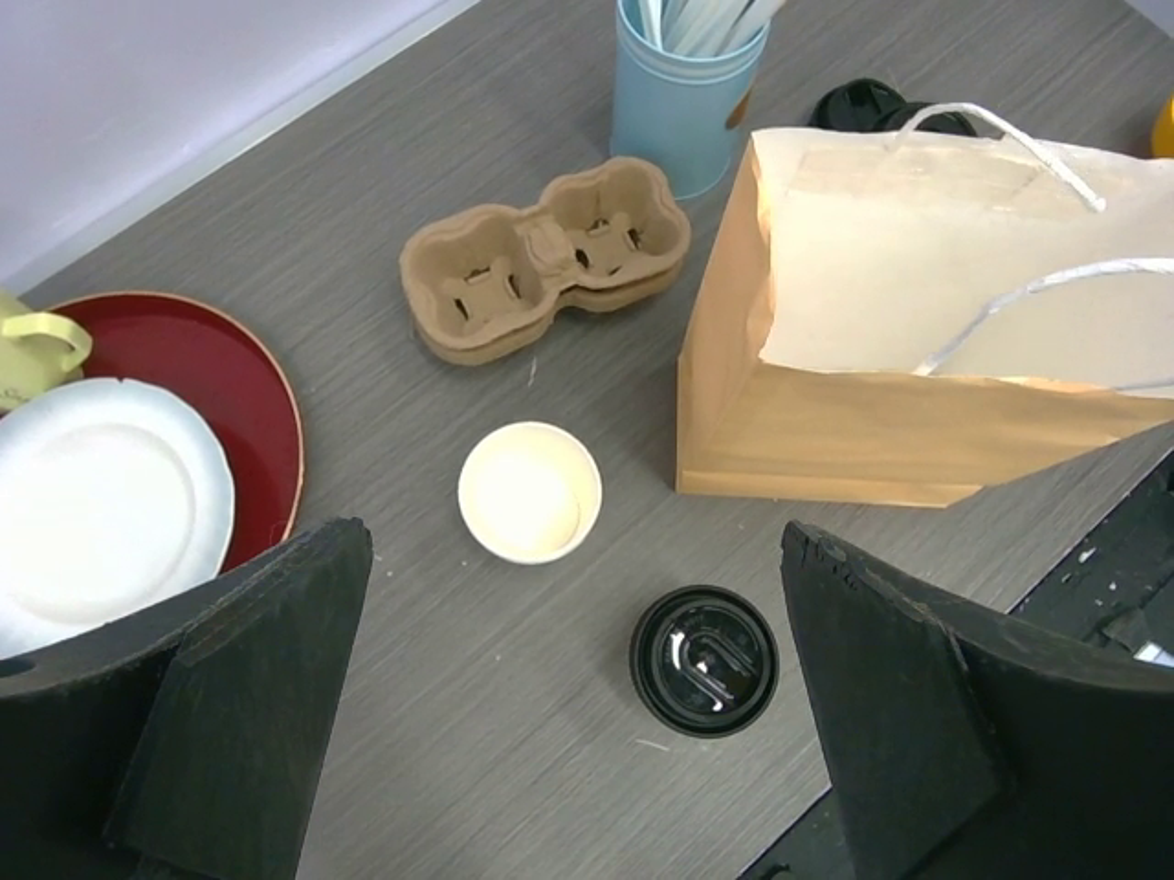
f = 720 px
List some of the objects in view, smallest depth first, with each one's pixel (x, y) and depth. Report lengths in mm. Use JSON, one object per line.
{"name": "brown paper bag", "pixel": [951, 305], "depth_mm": 312}
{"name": "black plastic cup lid", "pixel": [703, 660], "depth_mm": 419}
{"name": "white paper cup", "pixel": [529, 492], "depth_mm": 449}
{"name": "yellow mug", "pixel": [39, 351], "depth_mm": 504}
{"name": "white plate", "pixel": [118, 495], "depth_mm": 525}
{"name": "blue bucket", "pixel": [683, 116], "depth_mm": 526}
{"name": "cardboard cup carrier", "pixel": [483, 283], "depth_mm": 562}
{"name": "red round tray", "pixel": [189, 349], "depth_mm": 573}

